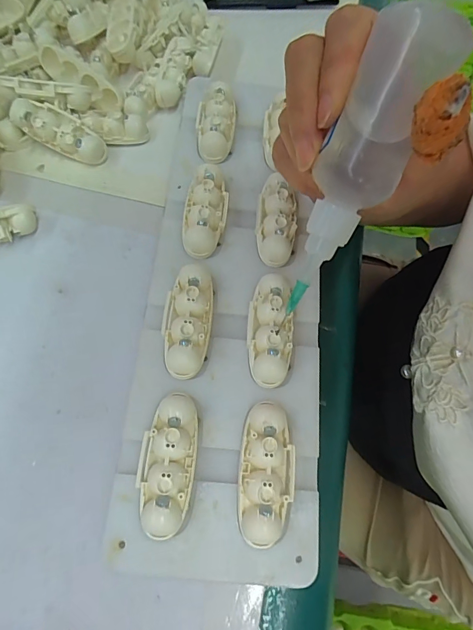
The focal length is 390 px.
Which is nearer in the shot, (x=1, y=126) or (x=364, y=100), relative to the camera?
(x=364, y=100)

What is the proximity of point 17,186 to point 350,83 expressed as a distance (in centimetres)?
22.3

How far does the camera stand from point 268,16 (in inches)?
14.17

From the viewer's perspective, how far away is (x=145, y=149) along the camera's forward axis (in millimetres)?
284

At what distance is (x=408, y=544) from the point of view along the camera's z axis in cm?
33.6

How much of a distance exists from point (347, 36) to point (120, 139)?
0.18 m

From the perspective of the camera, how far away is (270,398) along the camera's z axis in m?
0.21

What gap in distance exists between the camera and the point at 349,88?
153mm

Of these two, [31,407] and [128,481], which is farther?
[31,407]

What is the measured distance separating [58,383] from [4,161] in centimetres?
16.7

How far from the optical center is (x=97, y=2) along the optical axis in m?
0.30

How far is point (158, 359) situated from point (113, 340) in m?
0.04

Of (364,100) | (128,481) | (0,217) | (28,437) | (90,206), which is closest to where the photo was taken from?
(364,100)

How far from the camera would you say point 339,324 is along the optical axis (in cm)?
24.6

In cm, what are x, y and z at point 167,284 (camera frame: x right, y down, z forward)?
(-4.0, -1.8, 22.5)

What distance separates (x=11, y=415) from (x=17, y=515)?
5.0 cm

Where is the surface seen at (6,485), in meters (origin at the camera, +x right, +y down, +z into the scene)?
(-0.116, 0.086, 0.196)

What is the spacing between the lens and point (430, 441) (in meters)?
0.24

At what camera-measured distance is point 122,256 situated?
9.94 inches

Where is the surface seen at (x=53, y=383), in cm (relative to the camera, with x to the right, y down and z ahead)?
(-10.3, 3.9, 21.9)

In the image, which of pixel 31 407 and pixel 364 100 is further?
pixel 31 407

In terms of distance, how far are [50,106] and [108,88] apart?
45 millimetres

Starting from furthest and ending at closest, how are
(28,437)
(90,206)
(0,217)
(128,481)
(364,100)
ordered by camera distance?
1. (90,206)
2. (0,217)
3. (28,437)
4. (128,481)
5. (364,100)
